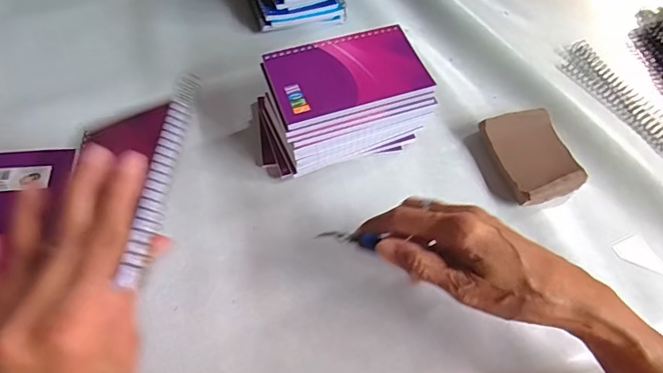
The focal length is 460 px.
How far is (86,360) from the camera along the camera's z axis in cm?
18.7

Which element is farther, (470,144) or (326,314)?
(470,144)

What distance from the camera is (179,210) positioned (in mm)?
391

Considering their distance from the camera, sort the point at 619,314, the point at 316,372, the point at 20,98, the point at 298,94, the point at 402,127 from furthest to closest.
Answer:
the point at 20,98 → the point at 402,127 → the point at 298,94 → the point at 316,372 → the point at 619,314

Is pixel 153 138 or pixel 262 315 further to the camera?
pixel 262 315

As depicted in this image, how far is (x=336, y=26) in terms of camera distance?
0.514 metres

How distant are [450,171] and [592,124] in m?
0.150

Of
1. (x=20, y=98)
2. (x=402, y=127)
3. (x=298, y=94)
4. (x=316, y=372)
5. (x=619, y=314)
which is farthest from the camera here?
(x=20, y=98)

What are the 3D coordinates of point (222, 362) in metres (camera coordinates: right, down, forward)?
(-0.081, 0.130, 0.341)

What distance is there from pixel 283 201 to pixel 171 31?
0.250 metres

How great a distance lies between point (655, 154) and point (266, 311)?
0.388 metres

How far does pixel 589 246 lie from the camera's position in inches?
14.98

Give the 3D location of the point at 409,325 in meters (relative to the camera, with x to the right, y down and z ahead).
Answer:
(0.059, 0.105, 0.348)

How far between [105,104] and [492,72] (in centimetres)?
39.9

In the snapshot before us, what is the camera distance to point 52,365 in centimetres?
18.0

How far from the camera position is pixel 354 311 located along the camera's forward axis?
0.354m

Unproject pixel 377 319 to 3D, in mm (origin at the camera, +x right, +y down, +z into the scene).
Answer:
(35, 101, 350)

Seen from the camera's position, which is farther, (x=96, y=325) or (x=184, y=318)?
(x=184, y=318)

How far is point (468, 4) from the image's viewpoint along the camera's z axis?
52.7cm

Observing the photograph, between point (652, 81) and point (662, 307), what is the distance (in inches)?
9.68

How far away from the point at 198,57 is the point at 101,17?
0.129 metres

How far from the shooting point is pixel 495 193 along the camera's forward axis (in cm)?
41.5

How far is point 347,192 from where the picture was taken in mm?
410
